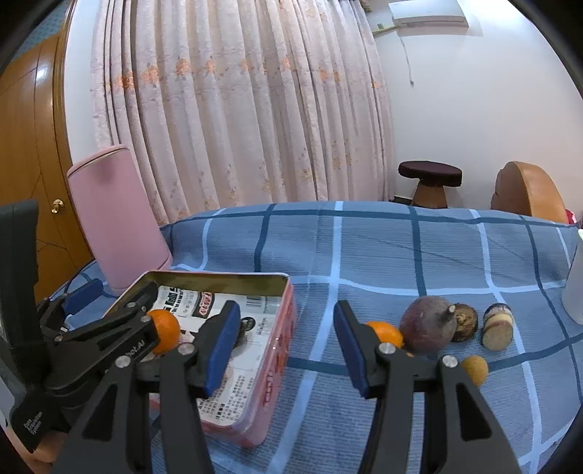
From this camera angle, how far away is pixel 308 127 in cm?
125.8

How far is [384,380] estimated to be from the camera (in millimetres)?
62

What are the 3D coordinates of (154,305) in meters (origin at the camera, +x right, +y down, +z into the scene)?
(-0.176, 0.074, 0.258)

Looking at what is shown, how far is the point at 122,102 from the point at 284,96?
874mm

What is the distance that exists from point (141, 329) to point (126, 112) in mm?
972

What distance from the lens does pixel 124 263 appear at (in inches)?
11.12

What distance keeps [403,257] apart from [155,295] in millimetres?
271

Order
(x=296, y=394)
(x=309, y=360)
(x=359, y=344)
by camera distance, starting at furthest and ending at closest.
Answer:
(x=309, y=360) → (x=296, y=394) → (x=359, y=344)

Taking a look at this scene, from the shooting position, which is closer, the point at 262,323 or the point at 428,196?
the point at 262,323

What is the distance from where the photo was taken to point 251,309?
235mm

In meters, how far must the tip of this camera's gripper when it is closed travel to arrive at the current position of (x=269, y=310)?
0.11

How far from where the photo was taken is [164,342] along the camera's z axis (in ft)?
0.60

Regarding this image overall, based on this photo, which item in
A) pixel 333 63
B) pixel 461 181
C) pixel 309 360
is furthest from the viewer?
pixel 461 181

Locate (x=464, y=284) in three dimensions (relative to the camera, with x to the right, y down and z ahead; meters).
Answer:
(0.214, 0.041, 0.200)

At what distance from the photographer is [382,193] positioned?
216.7cm

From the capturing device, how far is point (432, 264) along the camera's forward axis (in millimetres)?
231

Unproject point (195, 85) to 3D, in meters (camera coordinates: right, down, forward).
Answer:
(-0.426, -0.780, 0.788)

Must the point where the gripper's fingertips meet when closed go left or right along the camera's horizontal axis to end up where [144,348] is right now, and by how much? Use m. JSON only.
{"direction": "left", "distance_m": 0.086}

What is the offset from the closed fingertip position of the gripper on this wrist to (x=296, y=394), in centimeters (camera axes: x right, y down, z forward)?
(0.8, 7.6, 1.8)

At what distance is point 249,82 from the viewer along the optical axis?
91.7 centimetres

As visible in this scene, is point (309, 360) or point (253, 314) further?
point (253, 314)

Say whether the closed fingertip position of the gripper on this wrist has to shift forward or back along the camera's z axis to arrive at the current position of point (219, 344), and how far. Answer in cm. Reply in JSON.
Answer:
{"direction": "back", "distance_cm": 4.7}

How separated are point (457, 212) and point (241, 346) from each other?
0.32 metres

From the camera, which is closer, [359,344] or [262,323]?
[359,344]

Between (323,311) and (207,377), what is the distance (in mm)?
171

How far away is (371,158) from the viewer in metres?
1.85

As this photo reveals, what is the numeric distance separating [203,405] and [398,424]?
16.1 centimetres
